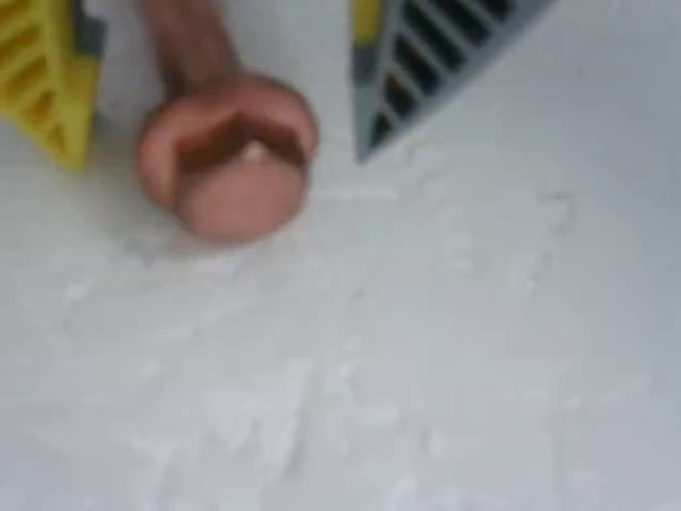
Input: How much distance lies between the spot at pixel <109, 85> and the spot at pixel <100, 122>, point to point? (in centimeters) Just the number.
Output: 1.0
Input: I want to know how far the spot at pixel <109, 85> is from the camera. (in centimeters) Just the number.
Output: 11.9
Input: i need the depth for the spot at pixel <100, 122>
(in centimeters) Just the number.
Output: 12.3
